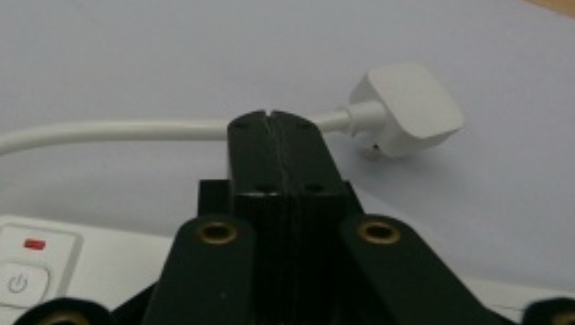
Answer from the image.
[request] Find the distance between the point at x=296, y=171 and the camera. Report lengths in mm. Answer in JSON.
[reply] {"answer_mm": 85}
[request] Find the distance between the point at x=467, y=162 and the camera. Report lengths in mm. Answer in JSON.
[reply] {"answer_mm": 234}
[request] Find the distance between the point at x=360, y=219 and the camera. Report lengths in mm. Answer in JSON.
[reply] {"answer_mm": 76}
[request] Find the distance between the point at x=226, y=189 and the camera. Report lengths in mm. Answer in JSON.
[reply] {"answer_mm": 89}
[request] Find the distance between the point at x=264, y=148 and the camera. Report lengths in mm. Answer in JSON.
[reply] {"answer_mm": 92}
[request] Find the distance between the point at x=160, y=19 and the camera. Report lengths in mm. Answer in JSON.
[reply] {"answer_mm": 264}
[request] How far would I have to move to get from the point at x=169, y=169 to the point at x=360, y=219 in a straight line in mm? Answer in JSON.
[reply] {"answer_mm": 146}
